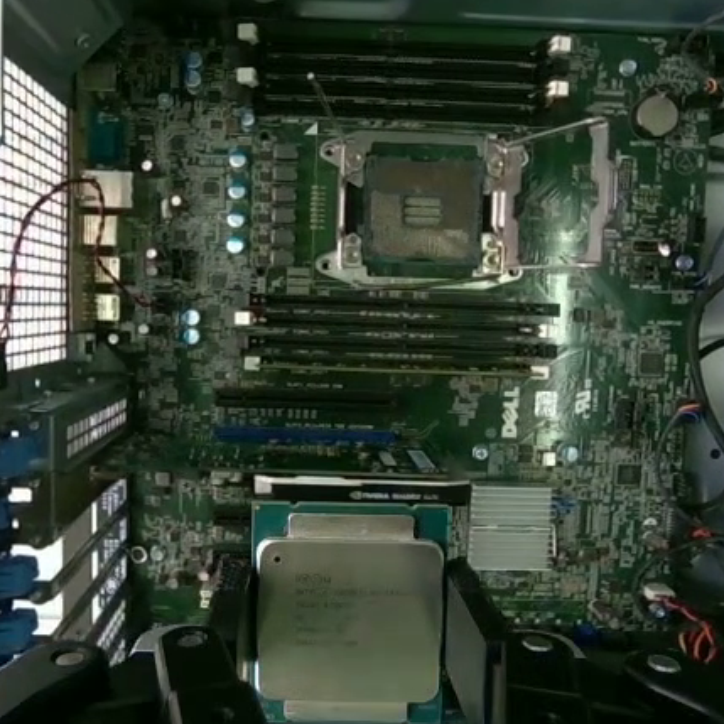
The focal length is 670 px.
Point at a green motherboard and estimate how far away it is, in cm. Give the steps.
Location: (405, 248)
Edges: (88, 320), (682, 327)
Size in pixels = √((682 − 88)² + (327 − 320)²) = 594 px
True size ≈ 29.9 cm
Distance = focal length × true size ÷ size in pixels = 670 × 29.9 ÷ 594 = 33.7 cm
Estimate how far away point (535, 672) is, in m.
0.101
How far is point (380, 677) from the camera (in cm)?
15.3
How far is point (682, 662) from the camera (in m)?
0.105
